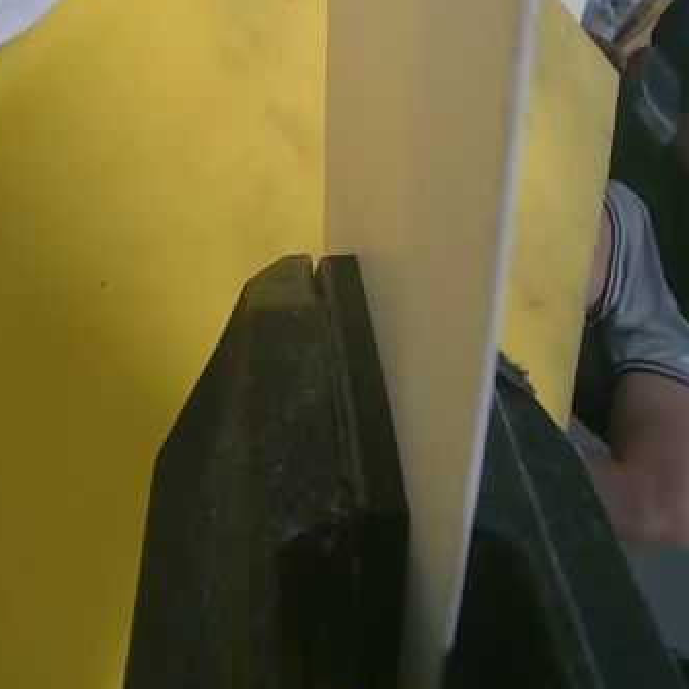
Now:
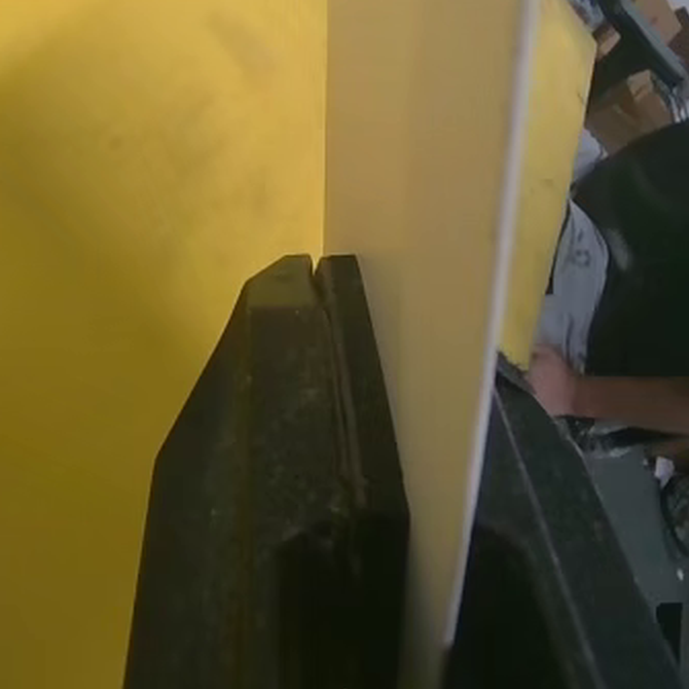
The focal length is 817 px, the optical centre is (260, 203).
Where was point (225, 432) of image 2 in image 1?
on the gripper
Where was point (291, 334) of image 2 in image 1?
on the gripper
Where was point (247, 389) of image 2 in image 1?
on the gripper
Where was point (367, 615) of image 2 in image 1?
on the gripper
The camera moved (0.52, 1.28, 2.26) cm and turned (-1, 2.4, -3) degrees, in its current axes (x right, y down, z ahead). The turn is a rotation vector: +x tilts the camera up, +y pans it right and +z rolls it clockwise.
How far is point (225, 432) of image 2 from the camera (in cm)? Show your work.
Match in image 1: it moves with the camera, so can't triangulate
Depth ~ 6.3 cm
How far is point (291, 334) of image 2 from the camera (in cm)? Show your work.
Match in image 1: it moves with the camera, so can't triangulate
Depth ~ 7.1 cm
